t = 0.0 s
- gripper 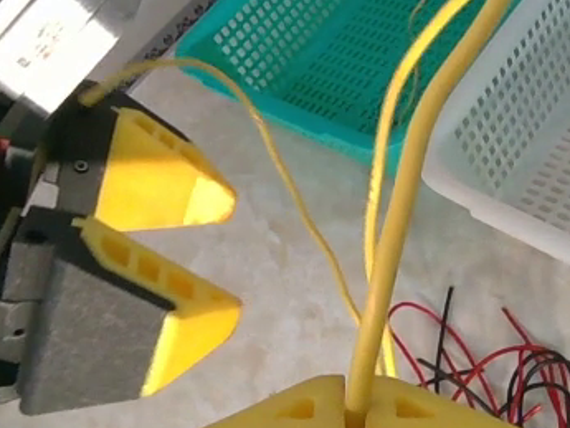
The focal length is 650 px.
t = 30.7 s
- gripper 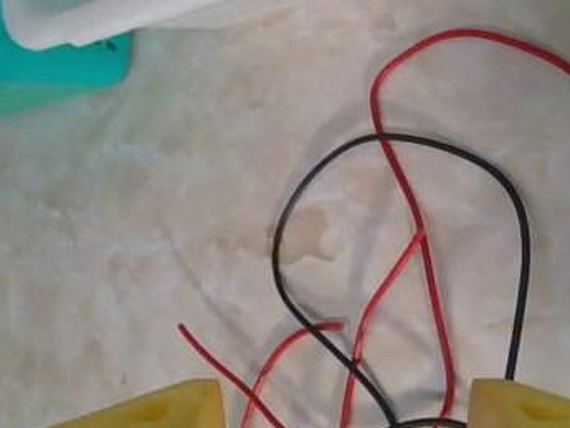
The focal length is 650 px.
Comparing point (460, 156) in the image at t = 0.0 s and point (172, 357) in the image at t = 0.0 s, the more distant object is point (460, 156) in the image at t = 0.0 s.
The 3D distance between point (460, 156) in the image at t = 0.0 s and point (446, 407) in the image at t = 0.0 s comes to 39.3cm.
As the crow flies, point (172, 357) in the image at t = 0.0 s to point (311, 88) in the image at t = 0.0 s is 48.1cm.
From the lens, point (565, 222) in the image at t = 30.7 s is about 23.4cm away.
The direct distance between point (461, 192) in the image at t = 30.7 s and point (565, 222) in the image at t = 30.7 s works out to 4.4cm.
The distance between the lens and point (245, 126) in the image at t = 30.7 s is 35.0cm.
